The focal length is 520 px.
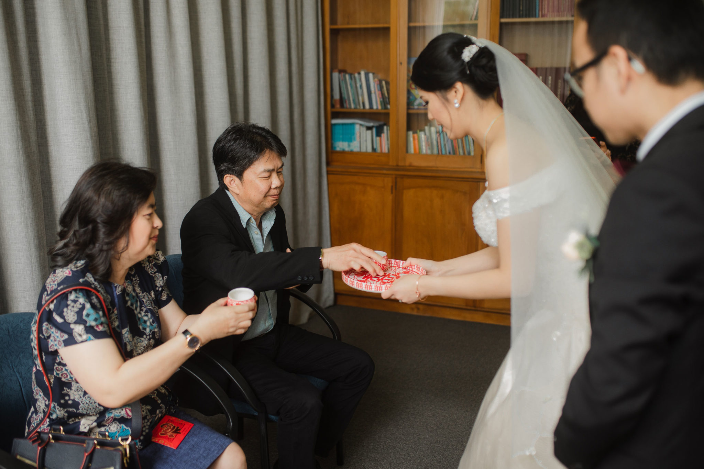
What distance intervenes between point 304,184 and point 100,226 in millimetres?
2355

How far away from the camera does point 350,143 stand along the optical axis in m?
3.83

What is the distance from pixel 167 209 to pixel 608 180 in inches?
72.6

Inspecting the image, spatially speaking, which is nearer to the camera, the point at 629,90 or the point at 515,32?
the point at 629,90

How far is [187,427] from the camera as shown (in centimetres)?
150

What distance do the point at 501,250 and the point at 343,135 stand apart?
2.50 meters

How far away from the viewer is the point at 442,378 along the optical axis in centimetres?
291

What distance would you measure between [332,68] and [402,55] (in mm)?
573

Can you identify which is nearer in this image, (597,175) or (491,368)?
(597,175)

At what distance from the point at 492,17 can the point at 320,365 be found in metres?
2.51

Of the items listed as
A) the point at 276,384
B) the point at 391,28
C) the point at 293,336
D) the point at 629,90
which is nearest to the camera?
the point at 629,90

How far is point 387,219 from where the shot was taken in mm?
3729

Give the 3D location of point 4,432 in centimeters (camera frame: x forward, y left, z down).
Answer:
(136, 91, 52)

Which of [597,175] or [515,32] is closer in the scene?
[597,175]

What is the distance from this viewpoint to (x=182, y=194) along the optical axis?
2.45 metres

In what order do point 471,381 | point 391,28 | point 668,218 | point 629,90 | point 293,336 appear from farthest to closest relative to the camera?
1. point 391,28
2. point 471,381
3. point 293,336
4. point 629,90
5. point 668,218

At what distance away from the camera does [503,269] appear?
1522mm

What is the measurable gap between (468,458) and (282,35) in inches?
106

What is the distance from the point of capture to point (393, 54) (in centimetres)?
353

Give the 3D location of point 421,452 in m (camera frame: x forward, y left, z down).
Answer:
(2.26, -0.31, 0.95)

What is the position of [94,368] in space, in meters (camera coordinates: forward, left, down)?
(1.23, 0.61, 0.32)

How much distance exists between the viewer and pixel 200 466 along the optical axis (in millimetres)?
1397

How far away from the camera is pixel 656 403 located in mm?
807
